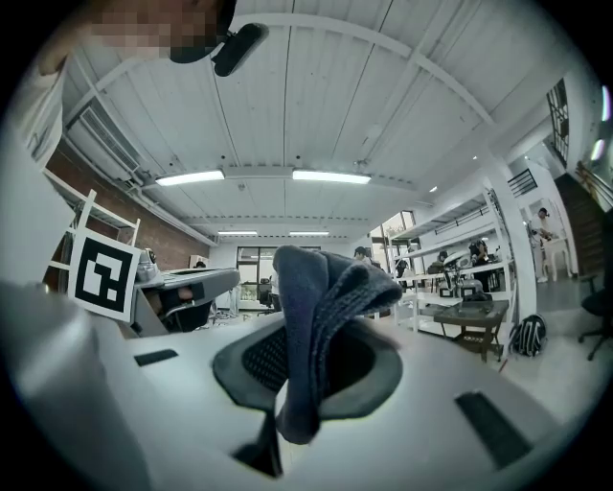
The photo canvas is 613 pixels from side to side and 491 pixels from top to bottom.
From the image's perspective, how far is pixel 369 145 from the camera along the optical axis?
1797 mm

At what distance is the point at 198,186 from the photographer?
240.0cm

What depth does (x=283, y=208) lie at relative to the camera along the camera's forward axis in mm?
3570

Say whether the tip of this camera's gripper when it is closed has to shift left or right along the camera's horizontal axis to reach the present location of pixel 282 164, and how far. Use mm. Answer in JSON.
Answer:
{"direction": "left", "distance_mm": 462}

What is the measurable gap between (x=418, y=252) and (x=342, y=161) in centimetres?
193.8

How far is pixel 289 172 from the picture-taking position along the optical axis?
2.166 m

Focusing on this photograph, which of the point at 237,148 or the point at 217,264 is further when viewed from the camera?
the point at 217,264

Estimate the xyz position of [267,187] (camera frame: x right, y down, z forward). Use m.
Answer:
(-0.862, -1.056, 2.716)

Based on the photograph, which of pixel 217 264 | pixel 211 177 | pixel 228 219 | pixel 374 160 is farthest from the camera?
pixel 217 264

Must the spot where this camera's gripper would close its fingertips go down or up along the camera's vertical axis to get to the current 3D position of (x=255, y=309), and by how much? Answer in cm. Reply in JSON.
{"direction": "down", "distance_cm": 250.3}

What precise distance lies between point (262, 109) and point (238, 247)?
5.179 m

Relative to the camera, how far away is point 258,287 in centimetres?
520.3

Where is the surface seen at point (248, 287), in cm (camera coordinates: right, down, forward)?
(-241.2, 180.2, 518.2)

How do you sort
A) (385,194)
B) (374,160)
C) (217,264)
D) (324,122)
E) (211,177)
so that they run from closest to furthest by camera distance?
(324,122) < (211,177) < (374,160) < (385,194) < (217,264)

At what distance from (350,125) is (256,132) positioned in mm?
1202

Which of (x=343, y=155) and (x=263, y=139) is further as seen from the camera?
(x=343, y=155)

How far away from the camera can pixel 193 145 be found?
1.512m

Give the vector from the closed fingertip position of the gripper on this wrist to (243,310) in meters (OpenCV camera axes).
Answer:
(-2.499, 2.544, 4.692)

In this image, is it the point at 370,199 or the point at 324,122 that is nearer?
the point at 324,122

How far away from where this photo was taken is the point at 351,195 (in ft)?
10.056

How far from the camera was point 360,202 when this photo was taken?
3387mm

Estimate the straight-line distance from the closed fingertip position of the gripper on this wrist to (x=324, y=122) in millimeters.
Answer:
2037

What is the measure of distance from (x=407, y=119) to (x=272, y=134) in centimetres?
176.1

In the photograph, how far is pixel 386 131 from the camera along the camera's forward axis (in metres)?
1.540

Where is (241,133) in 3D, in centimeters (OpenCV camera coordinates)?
(-90.2, -139.2, 152.8)

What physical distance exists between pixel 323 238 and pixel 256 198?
341.4 centimetres

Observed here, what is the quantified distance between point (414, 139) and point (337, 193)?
1.762 meters
